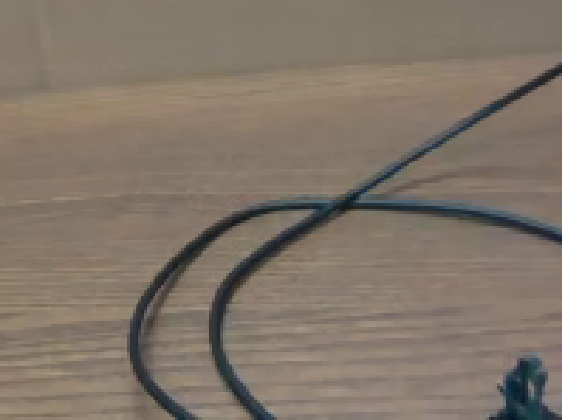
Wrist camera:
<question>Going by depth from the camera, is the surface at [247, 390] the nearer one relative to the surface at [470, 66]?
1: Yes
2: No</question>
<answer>1</answer>
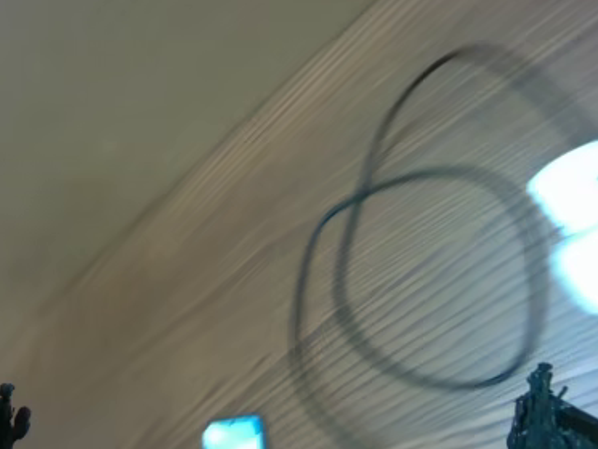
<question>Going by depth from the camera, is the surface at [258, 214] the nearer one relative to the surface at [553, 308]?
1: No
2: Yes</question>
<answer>1</answer>
